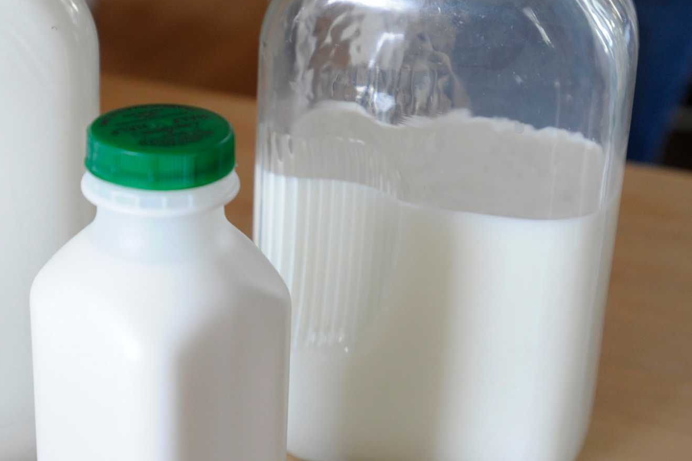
The vector from the green bottle cap at x=161, y=147 to point x=433, y=115 has a length of 15.6 cm.
The depth at the green bottle cap at x=161, y=147 is 54.8 cm.
The distance between the lens and point x=433, y=115 is 67.3 cm.
